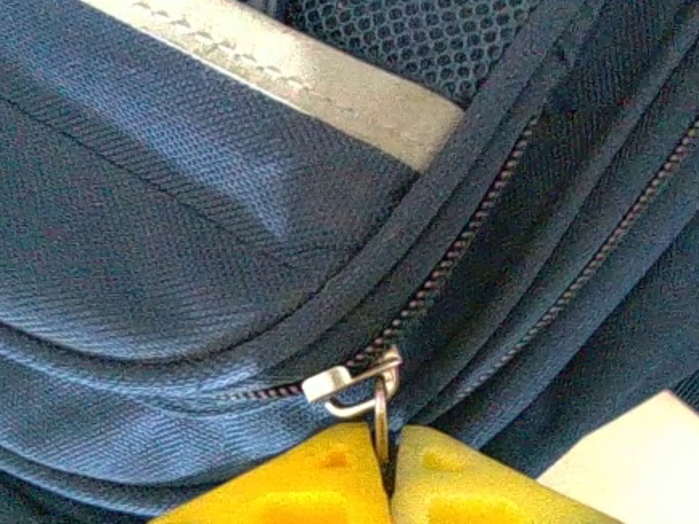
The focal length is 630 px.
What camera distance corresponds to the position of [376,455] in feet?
0.28

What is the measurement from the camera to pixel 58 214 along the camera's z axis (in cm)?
9.1

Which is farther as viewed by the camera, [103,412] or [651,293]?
[651,293]

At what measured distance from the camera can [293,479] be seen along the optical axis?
76mm

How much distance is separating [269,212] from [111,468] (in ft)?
0.17

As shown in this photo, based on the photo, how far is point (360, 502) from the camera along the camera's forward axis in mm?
71

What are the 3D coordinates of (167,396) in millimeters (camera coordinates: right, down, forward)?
(-25, 18, 89)

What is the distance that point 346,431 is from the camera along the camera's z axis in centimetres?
9.0

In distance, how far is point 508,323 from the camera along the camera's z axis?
107 mm

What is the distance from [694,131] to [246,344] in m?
0.08

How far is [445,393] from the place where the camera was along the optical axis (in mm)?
109

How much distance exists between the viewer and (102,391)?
0.10 metres

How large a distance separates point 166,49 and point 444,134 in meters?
0.04

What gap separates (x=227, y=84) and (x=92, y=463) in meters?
0.06

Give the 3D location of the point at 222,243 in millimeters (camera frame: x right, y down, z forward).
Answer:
(-17, -3, 87)

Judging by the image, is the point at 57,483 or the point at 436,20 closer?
the point at 436,20

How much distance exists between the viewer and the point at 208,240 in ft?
0.29

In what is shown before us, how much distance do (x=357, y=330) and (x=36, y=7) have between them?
6.5 cm

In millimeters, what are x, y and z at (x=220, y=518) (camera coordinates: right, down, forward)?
(-13, 27, 68)

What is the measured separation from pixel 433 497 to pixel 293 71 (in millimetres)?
55
